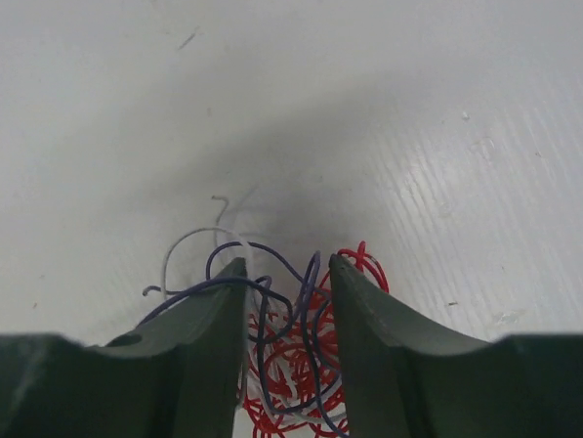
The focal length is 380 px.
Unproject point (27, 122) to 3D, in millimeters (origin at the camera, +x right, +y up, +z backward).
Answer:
(-138, 50, -198)

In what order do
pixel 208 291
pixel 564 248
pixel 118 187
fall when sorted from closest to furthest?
1. pixel 208 291
2. pixel 564 248
3. pixel 118 187

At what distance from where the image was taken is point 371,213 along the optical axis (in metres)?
0.176

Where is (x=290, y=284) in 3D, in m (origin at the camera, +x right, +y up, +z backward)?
(0.000, -0.031, -0.184)

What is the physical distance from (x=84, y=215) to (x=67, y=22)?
9.8 cm

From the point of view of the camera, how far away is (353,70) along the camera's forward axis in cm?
17.3

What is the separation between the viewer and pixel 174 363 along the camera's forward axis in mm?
57

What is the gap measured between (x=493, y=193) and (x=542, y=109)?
41 millimetres

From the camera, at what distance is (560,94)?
16.2cm

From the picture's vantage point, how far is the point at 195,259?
0.622 feet

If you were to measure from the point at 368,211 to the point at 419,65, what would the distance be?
6.9 centimetres

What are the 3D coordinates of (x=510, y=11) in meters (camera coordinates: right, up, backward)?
(0.094, 0.090, -0.163)

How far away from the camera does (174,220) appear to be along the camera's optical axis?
190 mm

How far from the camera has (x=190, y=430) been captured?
0.227ft

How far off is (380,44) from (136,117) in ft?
0.401

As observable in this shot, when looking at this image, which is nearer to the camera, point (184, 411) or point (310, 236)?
point (184, 411)

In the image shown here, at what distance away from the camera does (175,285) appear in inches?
7.56

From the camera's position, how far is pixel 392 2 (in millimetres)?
169

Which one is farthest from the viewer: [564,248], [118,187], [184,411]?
[118,187]

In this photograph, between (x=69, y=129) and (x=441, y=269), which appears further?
(x=69, y=129)

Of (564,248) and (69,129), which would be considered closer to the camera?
(564,248)

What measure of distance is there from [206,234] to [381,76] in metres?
0.111

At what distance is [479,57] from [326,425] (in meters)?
0.186
